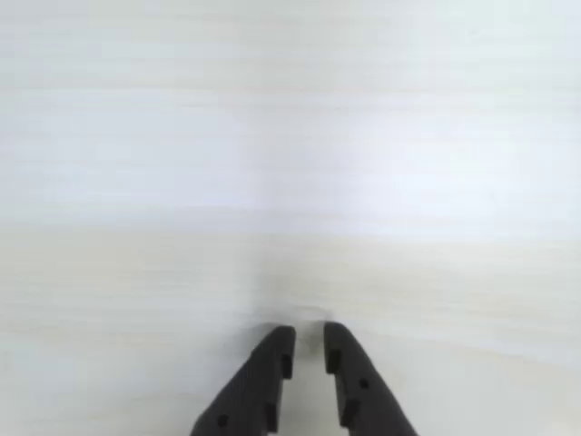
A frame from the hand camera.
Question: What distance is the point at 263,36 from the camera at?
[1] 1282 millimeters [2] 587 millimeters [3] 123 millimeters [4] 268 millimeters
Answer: 3

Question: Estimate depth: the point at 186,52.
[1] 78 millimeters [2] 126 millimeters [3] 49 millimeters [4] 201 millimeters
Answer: 2

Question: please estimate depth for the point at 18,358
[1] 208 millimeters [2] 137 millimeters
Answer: 2

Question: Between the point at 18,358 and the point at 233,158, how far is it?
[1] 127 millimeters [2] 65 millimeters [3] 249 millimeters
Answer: 1

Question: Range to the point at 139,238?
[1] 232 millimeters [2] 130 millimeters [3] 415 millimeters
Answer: 2

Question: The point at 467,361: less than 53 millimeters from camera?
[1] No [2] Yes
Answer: 1

